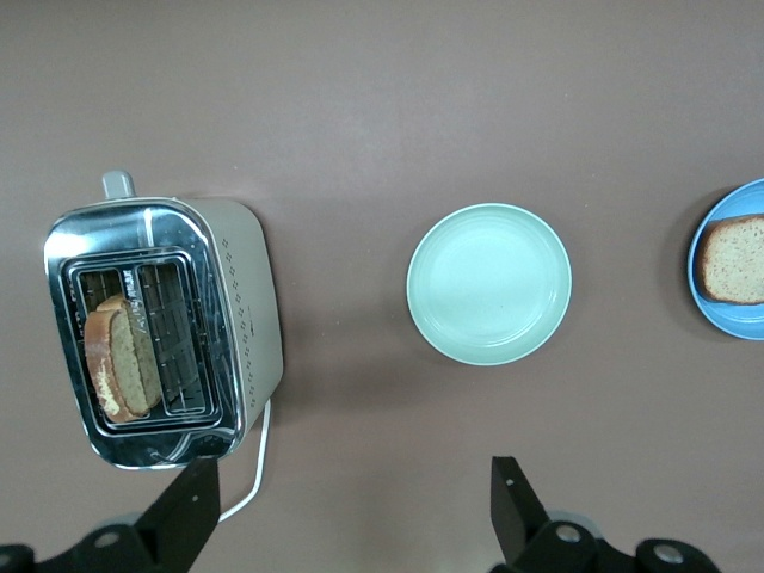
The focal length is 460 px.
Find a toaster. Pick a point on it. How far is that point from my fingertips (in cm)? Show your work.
Where the fingertips would meet: pixel (356, 466), depth ≈ 16.4 cm
Toaster: pixel (186, 263), depth ≈ 39.5 cm
Forward = object depth - fingertip depth = 39.5 - 16.4 = 23.1 cm
Right of the fingertips ≈ -16.0 cm
Down from the fingertips ≈ -8.7 cm
Straight-line distance = √(forward² + right² + down²) = √(23.1² + (-16.0)² + (-8.7)²) = 29.4 cm
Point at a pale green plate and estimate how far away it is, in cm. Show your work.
Position in the image: (490, 271)
Opposite edges: (407, 284), (571, 284)
Apparent size = 571 - 407 = 164 px
True size ≈ 19.9 cm
Depth = focal length · true size / apparent size = 460 · 19.9 / 164 = 55.8 cm
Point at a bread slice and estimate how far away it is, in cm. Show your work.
Position in the image: (731, 251)
Opposite edges: (729, 219), (729, 302)
Apparent size = 302 - 219 = 83 px
True size ≈ 10.1 cm
Depth = focal length · true size / apparent size = 460 · 10.1 / 83 = 56.0 cm
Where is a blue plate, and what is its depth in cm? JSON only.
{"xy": [741, 321], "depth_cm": 57.4}
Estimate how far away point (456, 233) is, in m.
0.56
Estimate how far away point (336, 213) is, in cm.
56.5
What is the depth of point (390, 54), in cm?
53.1
